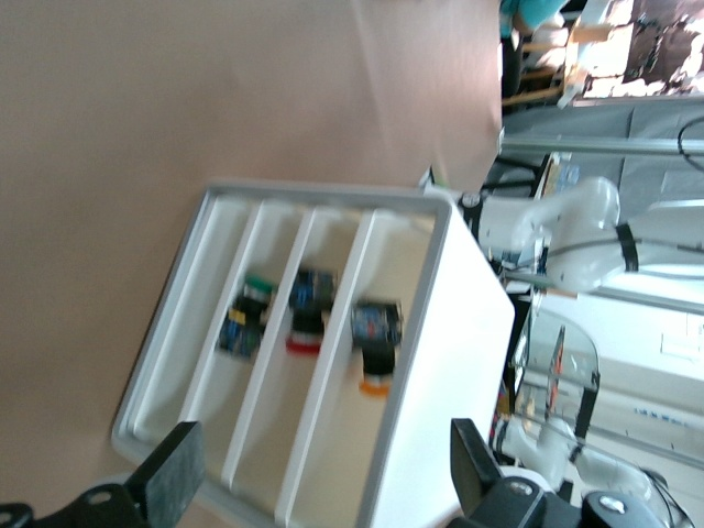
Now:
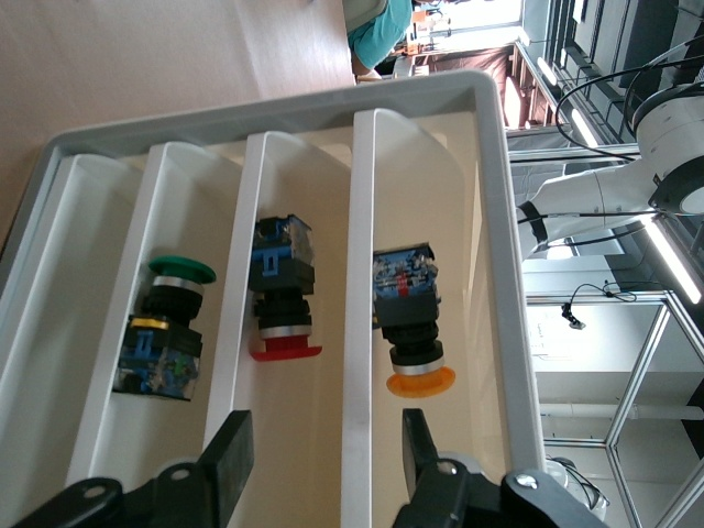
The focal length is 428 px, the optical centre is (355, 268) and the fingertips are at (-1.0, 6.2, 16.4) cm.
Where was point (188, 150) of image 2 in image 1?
[278, 205]
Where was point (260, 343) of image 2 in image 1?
[292, 340]
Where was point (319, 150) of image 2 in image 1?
[352, 220]
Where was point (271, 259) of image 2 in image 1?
[302, 295]
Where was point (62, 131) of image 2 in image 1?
[212, 181]
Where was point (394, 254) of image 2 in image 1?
[371, 306]
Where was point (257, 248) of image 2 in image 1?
[296, 287]
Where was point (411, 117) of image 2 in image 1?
[406, 213]
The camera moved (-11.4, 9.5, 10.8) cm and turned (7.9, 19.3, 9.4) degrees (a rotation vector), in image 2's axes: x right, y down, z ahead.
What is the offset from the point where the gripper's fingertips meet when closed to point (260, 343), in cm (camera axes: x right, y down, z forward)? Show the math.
In image 1: (292, 340)
Lens distortion: small
With the camera's turn undone = (292, 340) rotated by (-7.9, -19.3, -9.4) degrees = (146, 439)
Parallax in x = 146 - 260 = -114 px
Pixels from centre = 146 - 355 = -209 px
Depth = (focal length × move right - pixels from centre × move ahead) / parallax = (428 × (-11.4) - (-209) × 10.8) / (-114) = (-4879.2 - (-2257.2)) / (-114) = -2622 / (-114) = 23.0 cm
Right of the camera = (x - centre x) × depth / focal length = (260 - 355) × 23.0 / 428 = -5.1 cm
Down from the camera = (y - centre y) × depth / focal length = (343 - 268) × 23.0 / 428 = 4.0 cm
Offset = (right, down, depth) - fingertips = (-5.1, 4.0, 23.0) - (-1.0, 6.2, 16.4) = (-4.1, -2.2, 6.6) cm
Between the fingers? no
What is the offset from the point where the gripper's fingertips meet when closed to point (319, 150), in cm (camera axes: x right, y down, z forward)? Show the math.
In image 1: (352, 220)
Lens distortion: small
With the camera's turn undone = (352, 220) rotated by (-7.9, -19.3, -9.4) degrees = (199, 292)
Parallax in y = 292 - 150 = 142 px
Pixels from centre = 292 - 268 = 24 px
Depth = (focal length × move down - pixels from centre × move ahead) / parallax = (428 × 9.5 - 24 × 10.8) / 142 = (4066 - 259.2) / 142 = 3806.8 / 142 = 26.8 cm
Right of the camera = (x - centre x) × depth / focal length = (319 - 355) × 26.8 / 428 = -2.3 cm
Down from the camera = (y - centre y) × depth / focal length = (150 - 268) × 26.8 / 428 = -7.4 cm
Offset = (right, down, depth) - fingertips = (-2.3, -7.4, 26.8) - (-1.0, 6.2, 16.4) = (-1.3, -13.6, 10.4) cm
Between the fingers? no
